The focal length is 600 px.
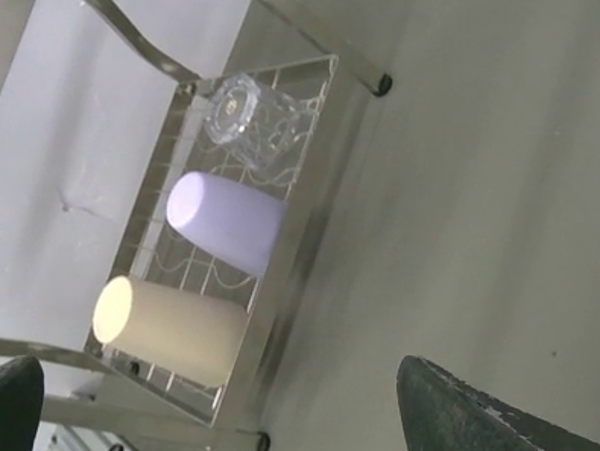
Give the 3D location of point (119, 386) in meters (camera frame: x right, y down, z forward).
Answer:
(-0.244, 0.218, 0.770)

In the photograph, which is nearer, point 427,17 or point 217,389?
point 217,389

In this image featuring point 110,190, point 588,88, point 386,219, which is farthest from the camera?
point 110,190

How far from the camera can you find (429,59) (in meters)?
0.606

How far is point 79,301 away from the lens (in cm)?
83.9

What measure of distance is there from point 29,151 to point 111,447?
0.399 meters

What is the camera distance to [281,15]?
0.538 metres

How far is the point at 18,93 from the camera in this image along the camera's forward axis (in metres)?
0.747

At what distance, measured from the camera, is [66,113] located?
792 mm

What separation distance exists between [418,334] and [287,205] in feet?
0.531

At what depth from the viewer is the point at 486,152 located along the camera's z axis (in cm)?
52.4

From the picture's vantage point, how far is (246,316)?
0.560 metres

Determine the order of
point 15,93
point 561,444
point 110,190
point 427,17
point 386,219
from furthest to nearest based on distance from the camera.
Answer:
point 110,190 → point 15,93 → point 427,17 → point 386,219 → point 561,444

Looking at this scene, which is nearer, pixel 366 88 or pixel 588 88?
pixel 588 88

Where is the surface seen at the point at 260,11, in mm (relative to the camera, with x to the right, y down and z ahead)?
(-56, -293, 850)

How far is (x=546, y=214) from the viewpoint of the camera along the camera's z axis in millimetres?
468

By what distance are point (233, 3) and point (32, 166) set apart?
399 mm

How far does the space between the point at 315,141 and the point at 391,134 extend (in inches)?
3.39

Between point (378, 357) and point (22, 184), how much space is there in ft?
1.739

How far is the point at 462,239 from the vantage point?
1.666 feet

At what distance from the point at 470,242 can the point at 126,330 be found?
0.952ft

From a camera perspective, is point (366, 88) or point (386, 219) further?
point (366, 88)

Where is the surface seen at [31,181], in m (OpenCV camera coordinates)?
(-0.360, -0.060, 0.771)
